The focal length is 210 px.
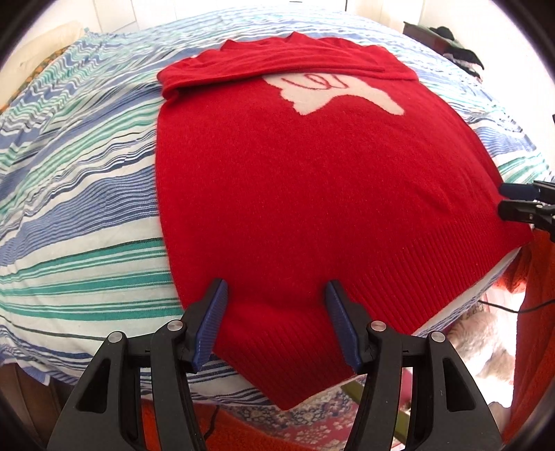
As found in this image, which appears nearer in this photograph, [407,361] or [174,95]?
[407,361]

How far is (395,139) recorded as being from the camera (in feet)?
0.448

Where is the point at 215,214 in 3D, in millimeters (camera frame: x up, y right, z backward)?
(8, -33, -113)

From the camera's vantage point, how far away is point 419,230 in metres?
0.108

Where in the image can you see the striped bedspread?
(79,194)

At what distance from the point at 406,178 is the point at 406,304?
0.080 m

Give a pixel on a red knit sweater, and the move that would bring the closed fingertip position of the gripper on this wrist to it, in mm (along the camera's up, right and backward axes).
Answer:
(295, 180), offset (63, 11, 10)

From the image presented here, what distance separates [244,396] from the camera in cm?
9.2

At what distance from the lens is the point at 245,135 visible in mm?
138

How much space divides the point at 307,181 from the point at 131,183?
0.418ft

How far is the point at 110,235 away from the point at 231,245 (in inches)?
3.49

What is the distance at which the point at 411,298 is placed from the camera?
9.7cm

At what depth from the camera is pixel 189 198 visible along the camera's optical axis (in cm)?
11.8

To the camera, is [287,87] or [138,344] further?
[287,87]

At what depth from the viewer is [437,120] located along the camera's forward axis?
0.158 meters

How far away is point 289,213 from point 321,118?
0.088 meters

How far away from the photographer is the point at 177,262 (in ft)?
0.340

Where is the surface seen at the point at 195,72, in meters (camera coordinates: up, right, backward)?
(0.198, -0.101, -0.202)

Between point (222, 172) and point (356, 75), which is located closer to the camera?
point (222, 172)
